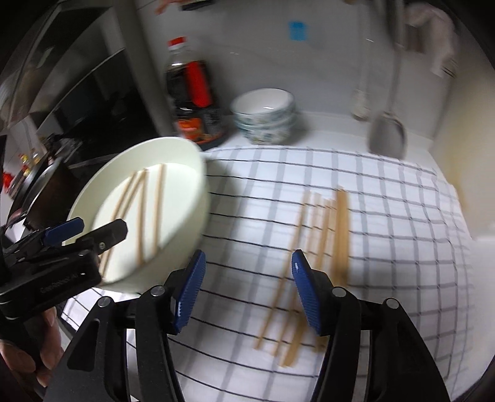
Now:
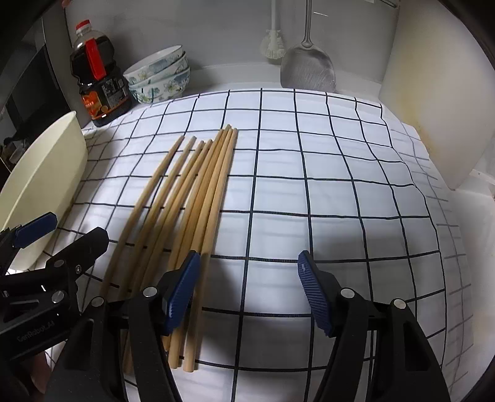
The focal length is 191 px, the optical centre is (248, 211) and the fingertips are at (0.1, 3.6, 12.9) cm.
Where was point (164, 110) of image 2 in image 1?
[278, 157]
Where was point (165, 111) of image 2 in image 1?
[280, 159]
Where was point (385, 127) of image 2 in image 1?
[435, 191]
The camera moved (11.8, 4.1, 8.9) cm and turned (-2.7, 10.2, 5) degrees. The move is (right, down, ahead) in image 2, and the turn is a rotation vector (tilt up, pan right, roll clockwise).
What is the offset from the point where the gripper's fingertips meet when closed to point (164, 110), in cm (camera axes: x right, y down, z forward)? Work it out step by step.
Match in image 1: (278, 157)
Lens distortion: too large to triangulate
Depth by eye ~ 24.2 cm
Right of the camera ~ -12.9 cm
Down from the camera ~ -15.4 cm
From the fingertips = (right, down, depth) - fingertips = (-12.9, -15.4, 24.2) - (0.1, 3.6, 12.9) = (-13.0, -19.0, 11.3) cm
Between the fingers? no
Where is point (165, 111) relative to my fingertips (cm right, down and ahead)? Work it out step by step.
Match in image 1: (280, 159)
Lens distortion: too large to triangulate
Depth by eye ~ 24.1 cm
Right of the camera ~ -12.7 cm
Down from the camera ~ -15.1 cm
From the fingertips = (right, down, depth) - fingertips = (-12.7, -15.1, 24.1) - (0.1, 3.6, 12.9) = (-12.8, -18.7, 11.2) cm
Between the fingers? no
